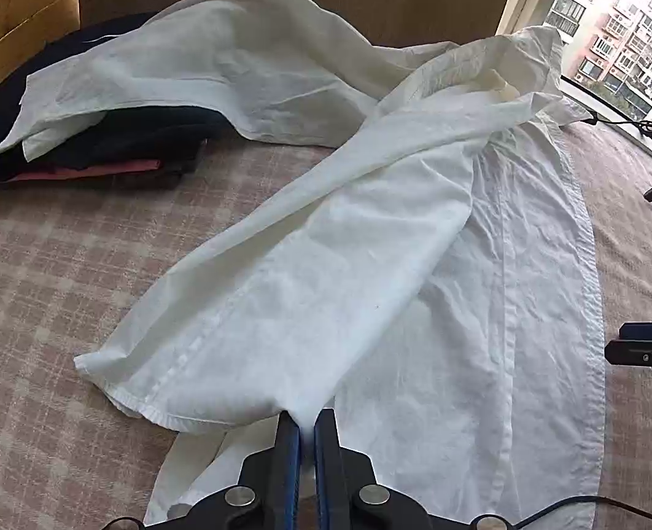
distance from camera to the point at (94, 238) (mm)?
228 mm.

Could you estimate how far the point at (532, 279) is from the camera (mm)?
259 mm.

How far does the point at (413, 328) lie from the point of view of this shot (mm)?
222 mm.

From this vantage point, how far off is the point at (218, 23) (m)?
0.260 m.

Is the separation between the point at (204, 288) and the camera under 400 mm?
Yes.

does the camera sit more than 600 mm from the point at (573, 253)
No.

